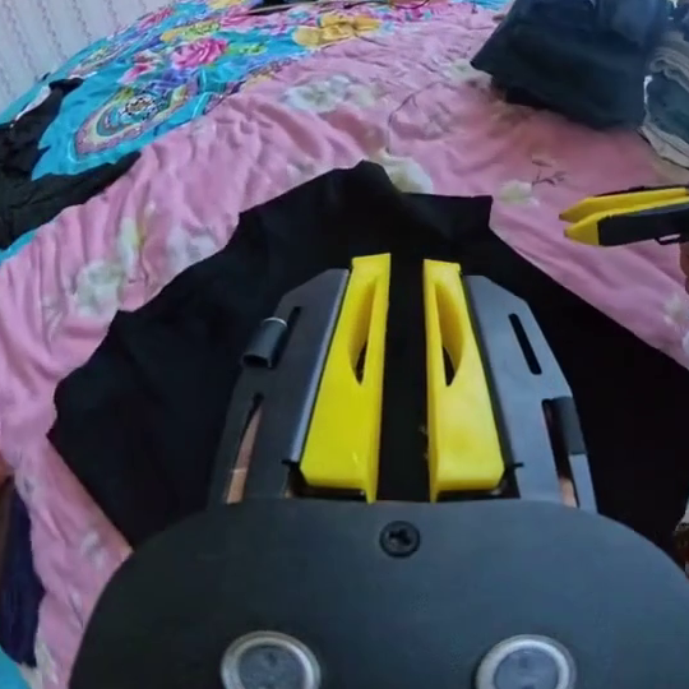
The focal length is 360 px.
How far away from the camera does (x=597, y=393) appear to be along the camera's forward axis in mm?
288

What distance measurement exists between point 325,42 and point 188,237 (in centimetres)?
61.3

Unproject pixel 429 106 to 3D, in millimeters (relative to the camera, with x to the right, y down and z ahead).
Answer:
(125, -374, 472)

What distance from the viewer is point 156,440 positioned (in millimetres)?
338

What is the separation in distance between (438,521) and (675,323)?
0.423 metres

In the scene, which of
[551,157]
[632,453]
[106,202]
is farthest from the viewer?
[106,202]

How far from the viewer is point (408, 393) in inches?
12.81

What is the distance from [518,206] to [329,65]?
50.4 centimetres

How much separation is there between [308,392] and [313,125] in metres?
0.528

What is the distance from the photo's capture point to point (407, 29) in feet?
2.073

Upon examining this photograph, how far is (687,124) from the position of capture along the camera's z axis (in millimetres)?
330

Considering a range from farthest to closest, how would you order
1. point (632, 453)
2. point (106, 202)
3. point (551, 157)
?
point (106, 202), point (551, 157), point (632, 453)

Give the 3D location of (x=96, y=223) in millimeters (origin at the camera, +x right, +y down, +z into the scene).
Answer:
(-399, -160, 481)

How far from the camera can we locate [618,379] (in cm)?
28.6

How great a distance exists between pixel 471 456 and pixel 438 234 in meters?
0.334

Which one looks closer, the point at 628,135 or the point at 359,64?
the point at 628,135

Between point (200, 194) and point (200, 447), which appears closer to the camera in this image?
point (200, 447)

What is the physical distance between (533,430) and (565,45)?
575mm

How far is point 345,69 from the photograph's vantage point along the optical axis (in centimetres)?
55.7

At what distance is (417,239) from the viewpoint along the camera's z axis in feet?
1.220

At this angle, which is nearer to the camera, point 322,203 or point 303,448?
point 303,448

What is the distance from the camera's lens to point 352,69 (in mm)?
553

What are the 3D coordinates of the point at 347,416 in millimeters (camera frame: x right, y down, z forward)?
(0, 15, 77)
